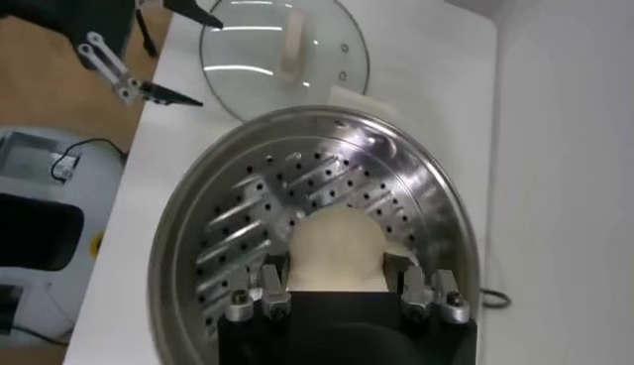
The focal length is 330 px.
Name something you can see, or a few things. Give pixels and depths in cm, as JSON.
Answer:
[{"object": "baozi", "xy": [339, 247], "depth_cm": 22.7}]

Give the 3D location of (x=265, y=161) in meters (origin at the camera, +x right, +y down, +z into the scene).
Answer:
(-0.060, -0.025, 0.356)

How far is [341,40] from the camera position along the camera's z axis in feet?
1.86

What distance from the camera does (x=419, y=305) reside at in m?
0.14

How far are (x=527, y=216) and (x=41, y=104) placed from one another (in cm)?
149.5

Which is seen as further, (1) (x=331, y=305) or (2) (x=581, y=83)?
(2) (x=581, y=83)

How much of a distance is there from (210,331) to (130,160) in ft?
0.96

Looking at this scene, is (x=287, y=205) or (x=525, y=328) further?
(x=525, y=328)

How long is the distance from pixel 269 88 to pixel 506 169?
0.43m

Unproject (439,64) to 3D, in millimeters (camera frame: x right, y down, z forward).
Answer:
(223, -223, 606)

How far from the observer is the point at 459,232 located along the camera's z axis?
315mm

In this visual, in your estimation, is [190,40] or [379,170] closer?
[379,170]

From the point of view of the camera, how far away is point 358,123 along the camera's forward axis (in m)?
0.32

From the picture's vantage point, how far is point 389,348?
0.13 metres

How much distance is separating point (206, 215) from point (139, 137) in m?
0.23

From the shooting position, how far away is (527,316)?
455mm

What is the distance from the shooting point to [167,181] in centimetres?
47.1

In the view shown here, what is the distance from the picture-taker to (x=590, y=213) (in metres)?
0.41
